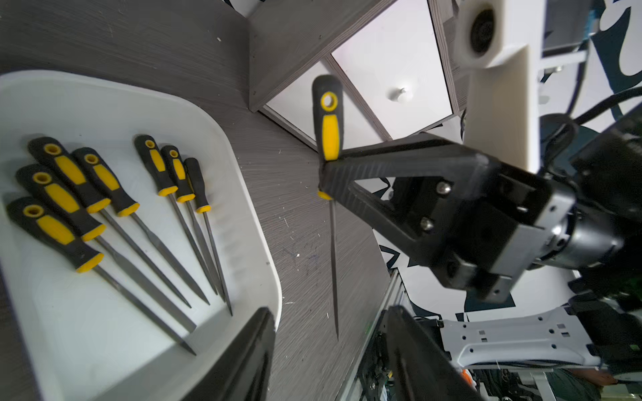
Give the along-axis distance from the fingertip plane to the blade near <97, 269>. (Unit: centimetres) ~6.9 centimeters
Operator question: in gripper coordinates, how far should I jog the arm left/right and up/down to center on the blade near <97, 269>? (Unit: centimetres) 18.1 centimeters to the left; 4.2 centimeters down
